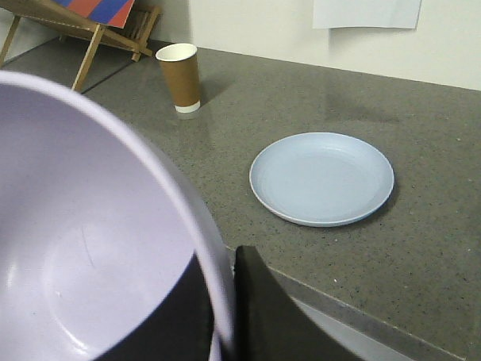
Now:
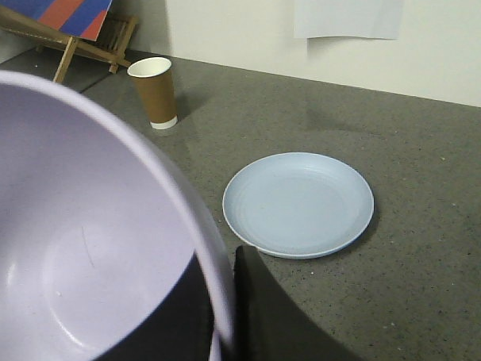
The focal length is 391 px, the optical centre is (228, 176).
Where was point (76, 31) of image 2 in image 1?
[104, 18]
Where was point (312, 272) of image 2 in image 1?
[336, 239]
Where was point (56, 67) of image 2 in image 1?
[83, 54]
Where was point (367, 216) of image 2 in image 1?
[387, 190]
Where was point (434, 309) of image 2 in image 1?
[452, 271]
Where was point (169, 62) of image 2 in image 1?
[195, 47]
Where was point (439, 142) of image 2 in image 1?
[455, 124]
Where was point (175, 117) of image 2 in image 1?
[198, 101]
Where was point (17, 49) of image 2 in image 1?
[40, 38]
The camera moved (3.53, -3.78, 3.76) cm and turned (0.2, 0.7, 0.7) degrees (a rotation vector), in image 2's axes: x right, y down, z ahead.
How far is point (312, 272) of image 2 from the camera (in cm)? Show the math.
In image 1: (336, 239)
Lens distortion: small
Without the rotation = (336, 239) rotated by (-0.2, -0.7, -0.7) degrees = (332, 239)
Shift in y = 239 - 272 = -33 px
Pixels from centre = 239 - 176 = 63 px
Depth = (focal length × move down - pixels from centre × move ahead) / shift = (391 × (-3.78) - 63 × 3.76) / (-33) = (-1477.98 - 236.88) / (-33) = -1714.86 / (-33) = 52.0 cm
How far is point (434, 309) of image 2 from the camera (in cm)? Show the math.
In image 1: (452, 271)
Lens distortion: small
Without the rotation = (452, 271) rotated by (-0.2, -0.7, -0.7) degrees = (447, 269)
Shift in y = 269 - 309 = -40 px
Pixels from centre = 269 - 176 = 93 px
Depth = (focal length × move down - pixels from centre × move ahead) / shift = (391 × (-3.78) - 93 × 3.76) / (-40) = (-1477.98 - 349.68) / (-40) = -1827.66 / (-40) = 45.7 cm
